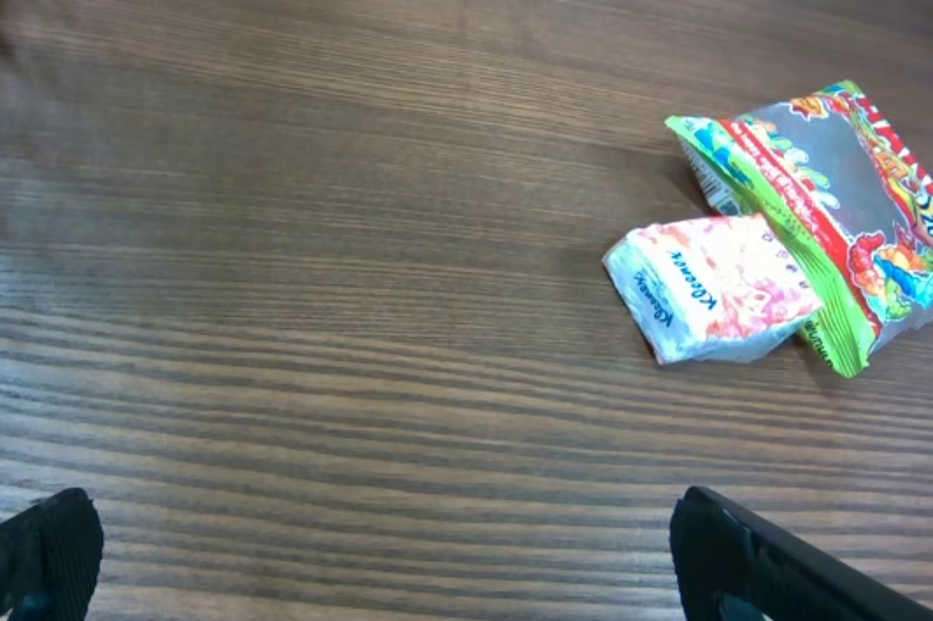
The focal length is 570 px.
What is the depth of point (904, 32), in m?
0.40
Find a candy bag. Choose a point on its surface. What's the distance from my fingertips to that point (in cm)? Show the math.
Where the fingertips would meet: pixel (388, 518), depth ≈ 9.5 cm
Candy bag: pixel (809, 164), depth ≈ 25.3 cm
Forward = object depth − fingertip depth = 25.3 − 9.5 = 15.8 cm
Right of the fingertips ≈ 18.8 cm
Down from the fingertips ≈ -10.3 cm
Straight-line distance = √(forward² + right² + down²) = √(15.8² + 18.8² + (-10.3)²) = 26.6 cm
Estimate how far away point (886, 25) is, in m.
0.40
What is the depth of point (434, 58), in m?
0.29
